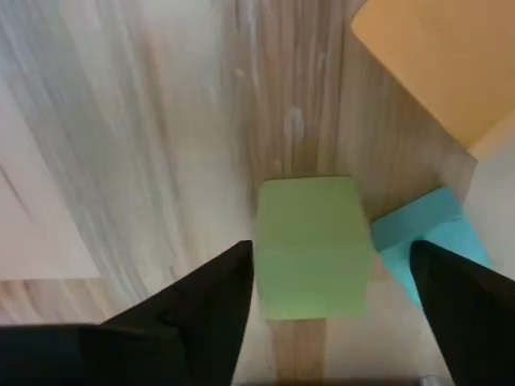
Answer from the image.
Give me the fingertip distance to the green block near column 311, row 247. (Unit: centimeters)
3.2

